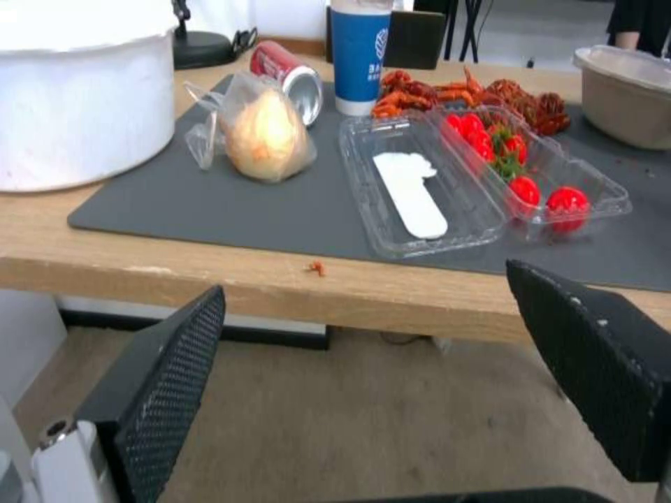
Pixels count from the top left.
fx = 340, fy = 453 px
farthest of the point at (314,273) and the point at (198,112):
The point at (198,112)
nearer of the point at (198,334) and the point at (347,483):
The point at (198,334)
the point at (263,157) camera range:
306 mm
greater camera distance (the point at (602,425), the point at (412,465)):
The point at (412,465)
measured distance the point at (198,112) to the point at (412,465):
849 mm
